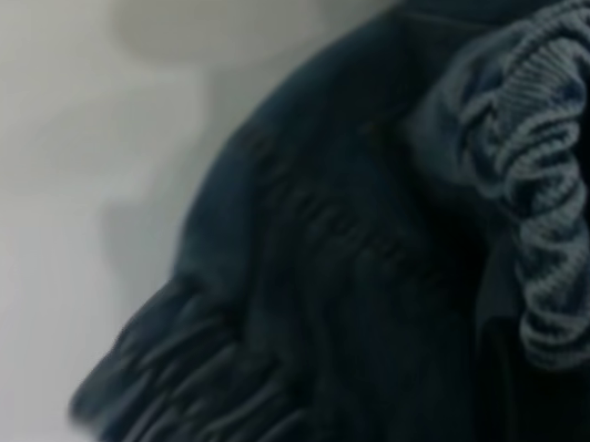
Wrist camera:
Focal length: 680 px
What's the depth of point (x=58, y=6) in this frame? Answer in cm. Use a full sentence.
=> In camera coordinates, point (x=58, y=6) has a depth of 26.7 centimetres.
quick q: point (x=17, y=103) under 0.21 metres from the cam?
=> no
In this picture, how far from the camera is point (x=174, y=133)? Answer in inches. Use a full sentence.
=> Relative to the camera, point (x=174, y=133) sits at a depth of 10.9 inches.
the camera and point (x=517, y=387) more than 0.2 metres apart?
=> no
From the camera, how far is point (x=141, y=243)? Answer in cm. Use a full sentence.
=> From where the picture was taken, point (x=141, y=243) is about 27.8 centimetres away.
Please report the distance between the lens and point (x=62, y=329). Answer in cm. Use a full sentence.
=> Along the camera's viewing axis, point (x=62, y=329) is 27.9 centimetres out.
